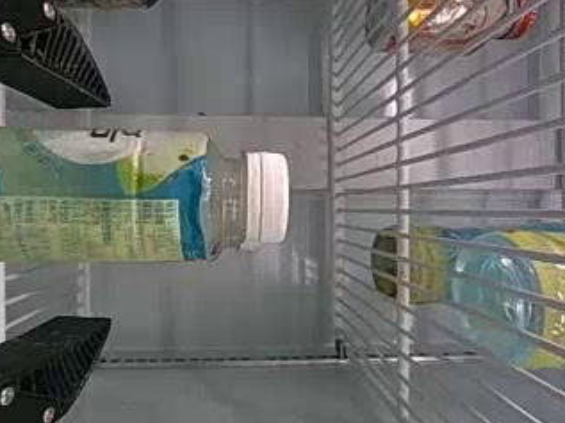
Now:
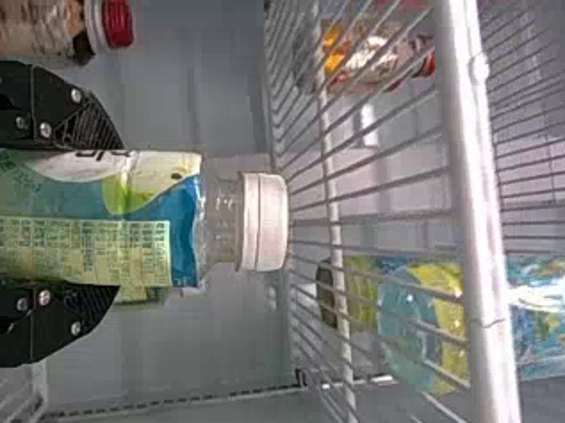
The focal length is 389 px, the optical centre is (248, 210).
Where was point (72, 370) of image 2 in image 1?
[113, 319]
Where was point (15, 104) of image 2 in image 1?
moved
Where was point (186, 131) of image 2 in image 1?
[240, 92]
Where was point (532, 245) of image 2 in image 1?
out of view
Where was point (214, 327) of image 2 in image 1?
[255, 291]
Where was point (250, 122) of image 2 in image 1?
[307, 83]
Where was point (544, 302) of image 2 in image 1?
out of view
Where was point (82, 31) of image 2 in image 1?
out of view
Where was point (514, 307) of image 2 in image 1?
out of view
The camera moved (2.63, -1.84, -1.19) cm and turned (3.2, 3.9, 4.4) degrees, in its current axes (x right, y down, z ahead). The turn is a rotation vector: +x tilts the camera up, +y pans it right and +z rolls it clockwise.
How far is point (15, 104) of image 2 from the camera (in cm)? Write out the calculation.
Match in image 1: it moved, so can't triangulate
Depth ~ 12.0 cm
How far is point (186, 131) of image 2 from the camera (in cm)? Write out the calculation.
Match in image 1: (240, 92)
Lens distortion: small
With the camera's turn undone = (240, 92) rotated by (-3.2, -3.9, -4.4) degrees = (206, 117)
Disparity in x = 206 - 186 = 20 px
Pixels from centre = 206 - 248 = -42 px
Depth = (focal length * move right - pixels from centre * move ahead) / disparity = (389 * 2.63 - (-42) * (-1.19)) / 20 = (1023.07 - 49.98) / 20 = 973.09 / 20 = 48.7 cm
